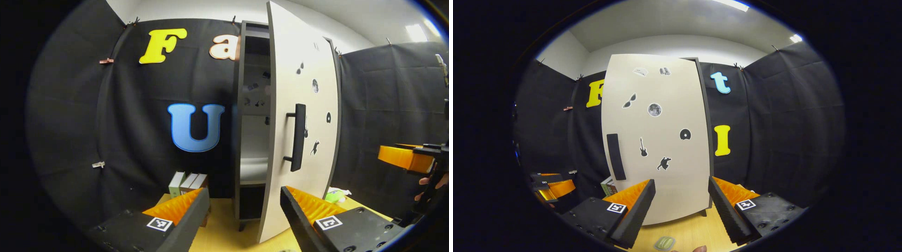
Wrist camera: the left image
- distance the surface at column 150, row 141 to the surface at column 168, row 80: 0.427 metres
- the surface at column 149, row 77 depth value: 0.786 metres
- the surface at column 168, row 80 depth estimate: 0.808 metres
